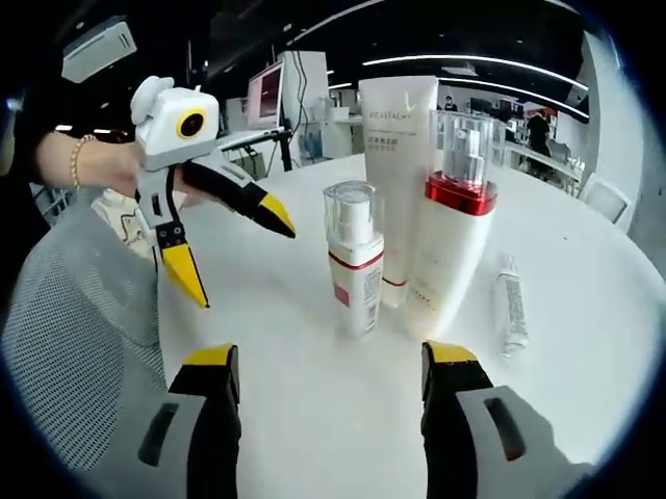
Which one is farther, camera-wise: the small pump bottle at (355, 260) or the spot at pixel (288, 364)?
It would be the spot at pixel (288, 364).
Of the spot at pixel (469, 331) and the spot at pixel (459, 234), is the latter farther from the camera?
No.
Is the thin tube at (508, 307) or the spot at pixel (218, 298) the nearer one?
Looks like the thin tube at (508, 307).
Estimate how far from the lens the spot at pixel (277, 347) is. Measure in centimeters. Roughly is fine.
17cm, roughly.
